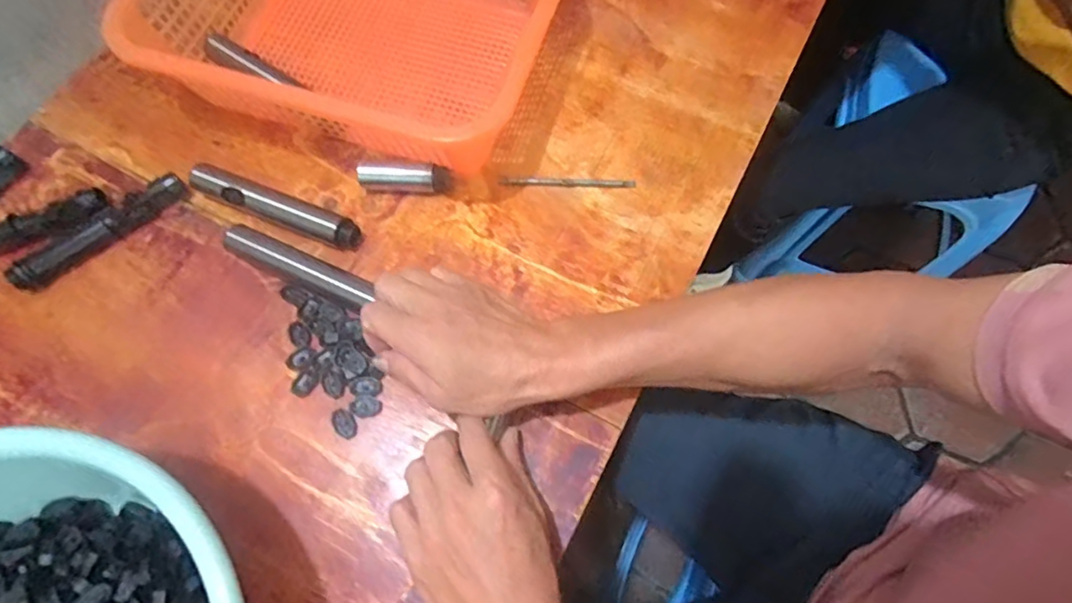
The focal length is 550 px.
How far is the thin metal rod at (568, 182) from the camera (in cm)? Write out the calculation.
Edge pixels: (499, 181), (636, 184)
Real size ≈ 11.8 cm
Size in the image = √((636 − 499)² + (184 − 181)²) = 137 px
Depth = focal length × real size / size in the image = 550 × 11.8 / 137 = 47.4 cm
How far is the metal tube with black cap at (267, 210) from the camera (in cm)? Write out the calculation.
Edge pixels: (189, 173), (362, 240)
Real size ≈ 15.6 cm
Size in the image = √((362 − 189)² + (240 − 173)²) = 186 px
Depth = focal length × real size / size in the image = 550 × 15.6 / 186 = 46.1 cm
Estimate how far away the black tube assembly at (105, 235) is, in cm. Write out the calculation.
Edge pixels: (12, 285), (182, 182)
Real size ≈ 16.5 cm
Size in the image = √((182 − 12)² + (285 − 182)²) = 199 px
Depth = focal length × real size / size in the image = 550 × 16.5 / 199 = 45.6 cm
